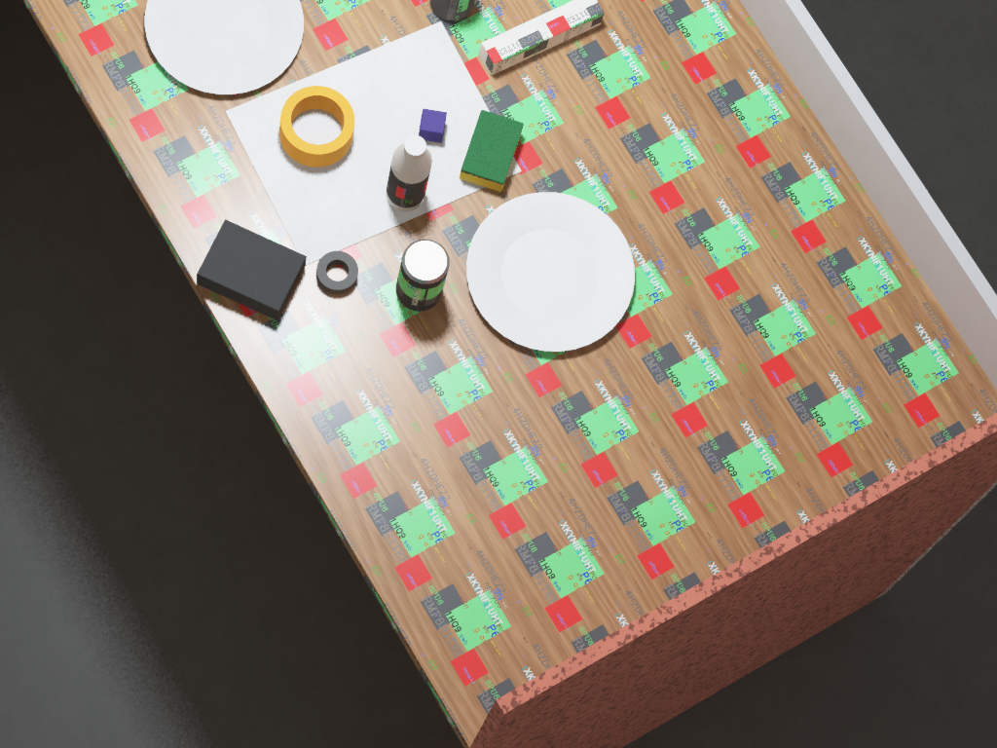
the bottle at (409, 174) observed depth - 3.85 m
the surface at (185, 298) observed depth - 4.88 m
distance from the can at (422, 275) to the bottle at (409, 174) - 0.15 m
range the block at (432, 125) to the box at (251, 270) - 0.34 m
